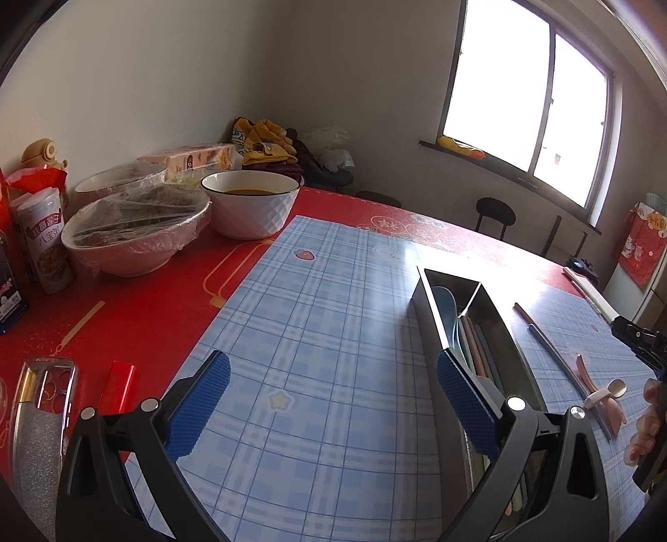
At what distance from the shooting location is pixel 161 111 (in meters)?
0.443

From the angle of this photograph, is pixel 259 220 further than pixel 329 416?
Yes

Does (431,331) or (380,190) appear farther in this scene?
(380,190)

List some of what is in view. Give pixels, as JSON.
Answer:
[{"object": "can", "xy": [45, 242]}]

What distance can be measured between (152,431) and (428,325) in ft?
0.741

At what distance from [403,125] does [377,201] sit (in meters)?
0.429

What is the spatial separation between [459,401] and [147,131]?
727 mm

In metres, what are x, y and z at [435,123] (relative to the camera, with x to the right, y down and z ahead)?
(0.523, -0.774, 1.048)

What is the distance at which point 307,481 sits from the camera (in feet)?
0.387

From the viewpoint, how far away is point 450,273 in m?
0.282

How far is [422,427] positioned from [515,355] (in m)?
0.116

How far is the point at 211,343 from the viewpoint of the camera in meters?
0.193

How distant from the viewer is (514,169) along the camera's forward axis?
1155 mm

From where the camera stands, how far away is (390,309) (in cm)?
27.5

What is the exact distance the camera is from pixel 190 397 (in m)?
0.070

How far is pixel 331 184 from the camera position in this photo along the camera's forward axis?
1.017m

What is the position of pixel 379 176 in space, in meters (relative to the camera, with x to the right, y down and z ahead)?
(0.244, -0.518, 1.229)

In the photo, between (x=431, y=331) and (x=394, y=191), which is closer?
(x=431, y=331)
